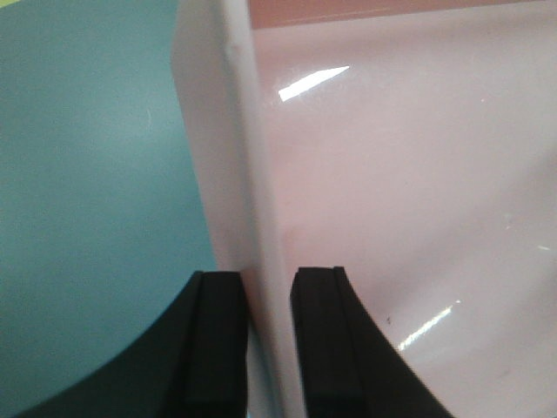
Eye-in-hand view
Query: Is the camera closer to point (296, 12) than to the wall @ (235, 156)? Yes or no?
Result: No.
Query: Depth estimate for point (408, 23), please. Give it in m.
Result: Roughly 0.202 m.
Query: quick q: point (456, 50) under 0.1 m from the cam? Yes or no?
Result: No.
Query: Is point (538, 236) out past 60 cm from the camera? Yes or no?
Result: No.
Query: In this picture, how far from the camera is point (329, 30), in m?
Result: Roughly 0.185 m.
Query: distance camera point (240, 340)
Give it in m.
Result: Roughly 0.086 m.
